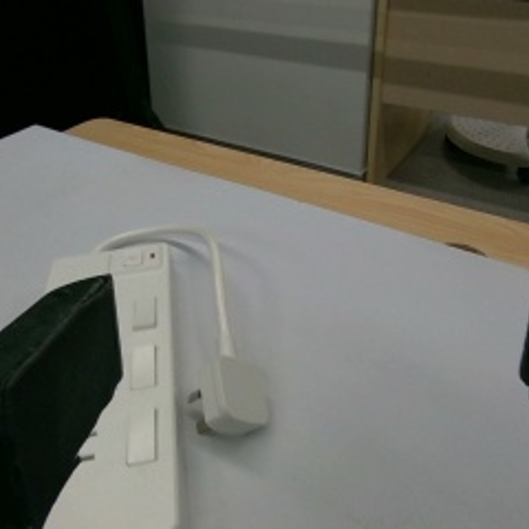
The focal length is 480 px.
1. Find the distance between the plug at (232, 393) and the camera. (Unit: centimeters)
24.2
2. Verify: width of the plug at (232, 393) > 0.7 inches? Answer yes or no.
yes
